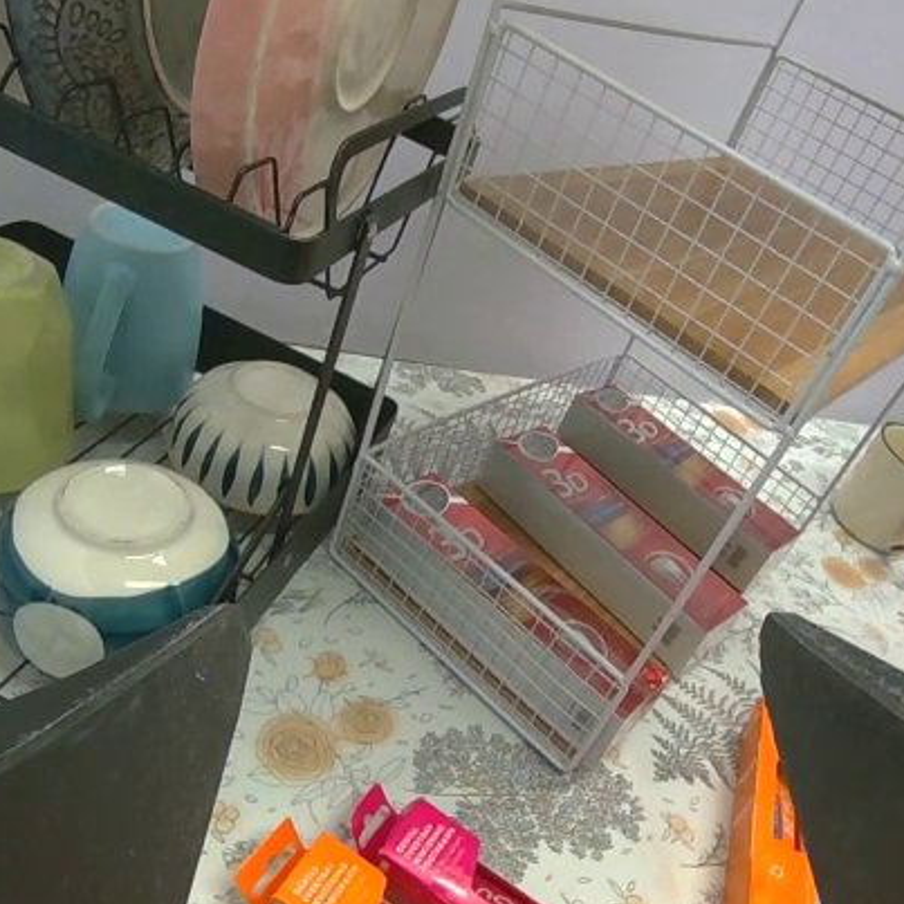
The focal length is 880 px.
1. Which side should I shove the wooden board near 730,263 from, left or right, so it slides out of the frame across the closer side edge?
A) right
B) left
B
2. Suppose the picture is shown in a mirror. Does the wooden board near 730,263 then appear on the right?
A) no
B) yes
A
